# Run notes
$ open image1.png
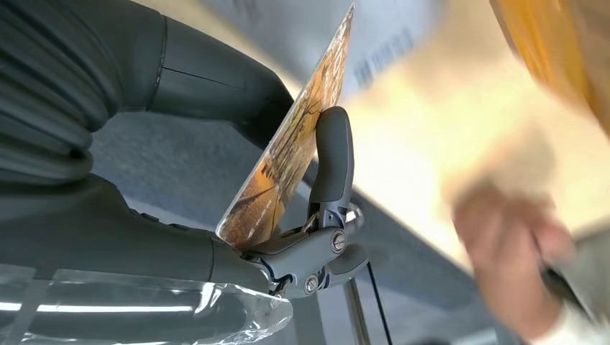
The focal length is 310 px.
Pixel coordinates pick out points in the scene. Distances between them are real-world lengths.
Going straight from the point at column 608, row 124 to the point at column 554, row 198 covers 11.4 inches.
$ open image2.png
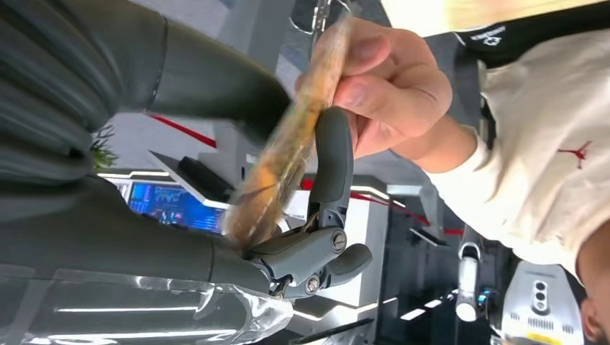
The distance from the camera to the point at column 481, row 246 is 59.6 inches.
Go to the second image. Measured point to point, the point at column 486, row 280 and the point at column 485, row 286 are 1.1 inches apart.
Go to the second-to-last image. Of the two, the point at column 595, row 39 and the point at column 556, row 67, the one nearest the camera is the point at column 595, row 39.
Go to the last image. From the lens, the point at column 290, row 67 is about 85.8 inches away.
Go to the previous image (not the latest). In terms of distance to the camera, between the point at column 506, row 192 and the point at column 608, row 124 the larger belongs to the point at column 506, row 192.
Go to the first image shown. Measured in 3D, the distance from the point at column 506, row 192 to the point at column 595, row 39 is 10.0 inches.
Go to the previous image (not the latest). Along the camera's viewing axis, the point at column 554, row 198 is 14.0 inches out.
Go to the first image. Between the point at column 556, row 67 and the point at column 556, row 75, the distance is 0.2 inches.
